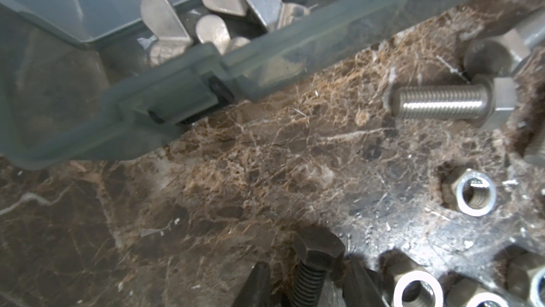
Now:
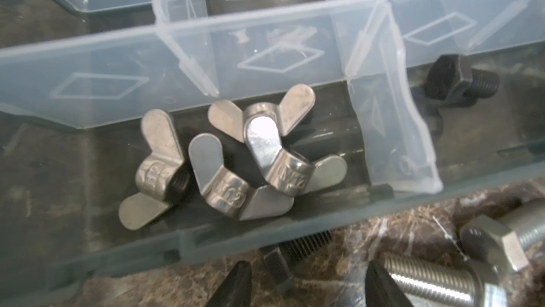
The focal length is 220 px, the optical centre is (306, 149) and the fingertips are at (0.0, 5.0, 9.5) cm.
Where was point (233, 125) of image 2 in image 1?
[230, 2]
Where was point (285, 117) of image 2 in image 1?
out of view
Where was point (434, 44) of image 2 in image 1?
out of view
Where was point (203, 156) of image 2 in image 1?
[209, 31]
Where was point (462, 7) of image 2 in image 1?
out of view
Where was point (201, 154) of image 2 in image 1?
[207, 30]
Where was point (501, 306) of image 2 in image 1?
[511, 93]
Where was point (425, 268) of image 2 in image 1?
[437, 90]
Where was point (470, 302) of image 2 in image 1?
[483, 105]
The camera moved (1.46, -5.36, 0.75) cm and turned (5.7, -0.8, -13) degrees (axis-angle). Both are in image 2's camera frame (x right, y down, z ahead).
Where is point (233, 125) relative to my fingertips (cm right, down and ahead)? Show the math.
Same point in image 1: (230, 2)
Lens distortion: small
With the camera's turn undone = (230, 2) rotated by (-5.7, 0.8, 13) degrees = (268, 20)
Parallax in y = 20 - 125 = -105 px
Pixels from centre = 20 - 149 = -129 px
Depth = (focal length * move down - pixels from centre * move ahead) / parallax = (220 * (-5.36) - (-129) * 0.75) / (-105) = (-1179.2 - (-96.75)) / (-105) = -1082.45 / (-105) = 10.3 cm
Right of the camera = (x - centre x) * depth / focal length = (233 - 306) * 10.3 / 220 = -3.4 cm
Down from the camera = (y - centre y) * depth / focal length = (125 - 149) * 10.3 / 220 = -1.1 cm
From the fingertips = (right, down, depth) - fingertips = (-3.4, -1.1, 10.3) - (0.0, 5.0, 9.5) = (-3.4, -6.1, 0.8) cm
Between the fingers? no
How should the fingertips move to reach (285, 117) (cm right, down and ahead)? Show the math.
Same point in image 1: out of view, so can't triangulate
Depth by eye: about 10.8 cm
Right of the camera = (x - centre x) * depth / focal length = (285 - 306) * 10.8 / 220 = -1.0 cm
Down from the camera = (y - centre y) * depth / focal length = (117 - 149) * 10.8 / 220 = -1.6 cm
From the fingertips = (right, down, depth) - fingertips = (-1.0, -1.6, 10.8) - (0.0, 5.0, 9.5) = (-1.0, -6.6, 1.3) cm
Between the fingers? no
